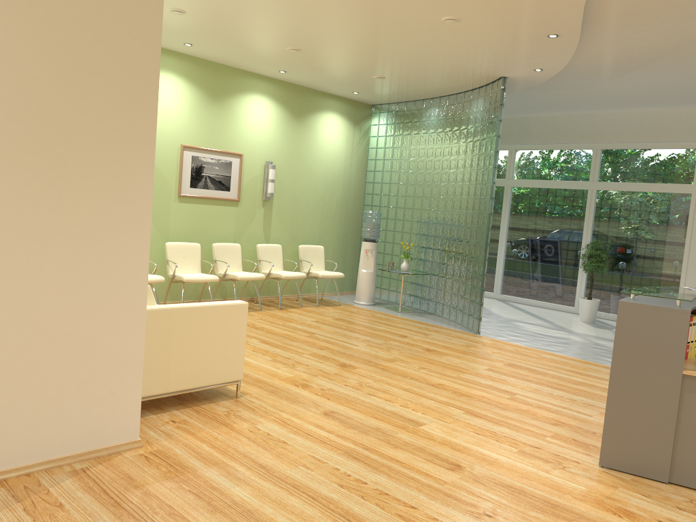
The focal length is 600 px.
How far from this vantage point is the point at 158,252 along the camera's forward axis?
7.98 metres

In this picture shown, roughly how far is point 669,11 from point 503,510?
15.3ft

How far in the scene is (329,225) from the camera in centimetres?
1017

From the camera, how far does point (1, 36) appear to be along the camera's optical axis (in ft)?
9.23

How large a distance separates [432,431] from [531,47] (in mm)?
4237

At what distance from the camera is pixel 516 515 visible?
3.12 meters

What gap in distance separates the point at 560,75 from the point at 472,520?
6609 millimetres

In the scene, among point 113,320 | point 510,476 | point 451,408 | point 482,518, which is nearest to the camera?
point 482,518

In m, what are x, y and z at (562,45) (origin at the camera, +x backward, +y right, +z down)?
(-6.18, 2.20, -2.20)

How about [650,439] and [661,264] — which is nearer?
[650,439]

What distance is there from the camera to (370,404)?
15.5 feet

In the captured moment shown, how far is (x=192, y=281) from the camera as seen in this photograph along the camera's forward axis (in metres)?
7.52

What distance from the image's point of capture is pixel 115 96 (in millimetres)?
3228

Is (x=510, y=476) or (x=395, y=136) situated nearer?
(x=510, y=476)

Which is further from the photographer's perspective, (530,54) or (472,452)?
(530,54)

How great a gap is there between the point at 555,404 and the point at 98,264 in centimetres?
382

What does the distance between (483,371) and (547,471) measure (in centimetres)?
235

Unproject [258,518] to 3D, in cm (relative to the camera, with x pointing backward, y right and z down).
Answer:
(-288, -43, 123)

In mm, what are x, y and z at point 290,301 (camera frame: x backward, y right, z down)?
(-9413, -897, 632)

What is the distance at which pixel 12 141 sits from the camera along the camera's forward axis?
2900 millimetres

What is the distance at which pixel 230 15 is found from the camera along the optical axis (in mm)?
6117

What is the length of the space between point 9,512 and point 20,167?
1.61m

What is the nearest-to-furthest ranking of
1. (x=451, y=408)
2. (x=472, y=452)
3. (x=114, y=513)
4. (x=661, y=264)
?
(x=114, y=513), (x=472, y=452), (x=451, y=408), (x=661, y=264)
